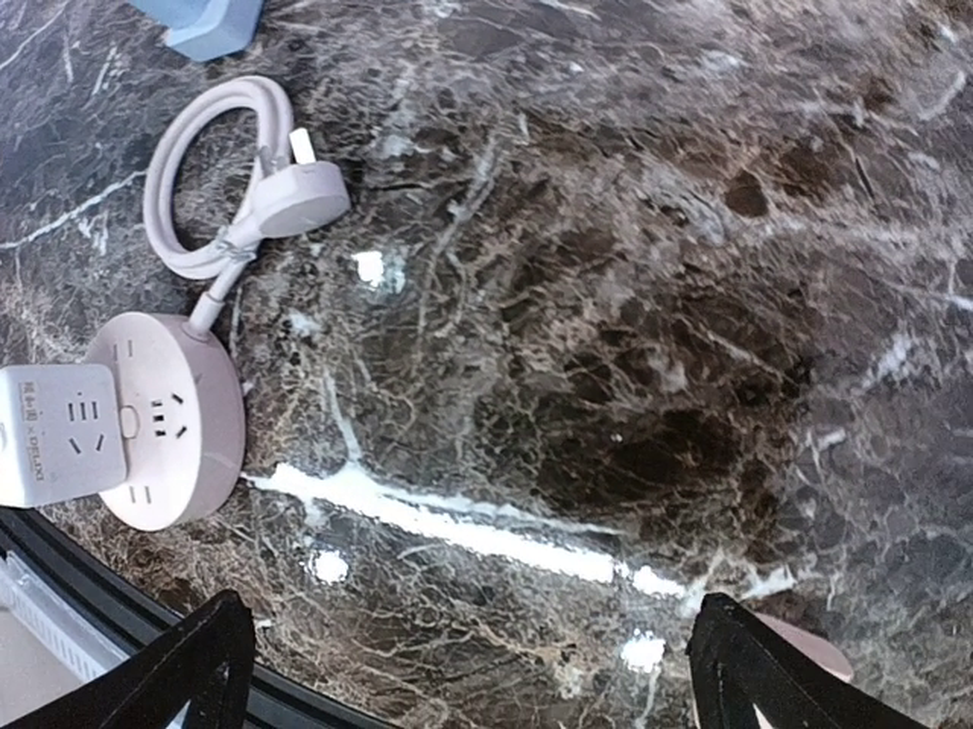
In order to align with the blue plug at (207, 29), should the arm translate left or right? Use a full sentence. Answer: To center on the blue plug at (207, 29), the arm must translate left.
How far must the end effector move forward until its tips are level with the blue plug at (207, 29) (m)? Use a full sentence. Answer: Projected onto the approach axis, the distance from the fingertips to the blue plug at (207, 29) comes to 0.18 m.
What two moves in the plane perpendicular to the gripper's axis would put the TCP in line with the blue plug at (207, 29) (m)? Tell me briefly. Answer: Move 0.13 m left and 0.15 m up.
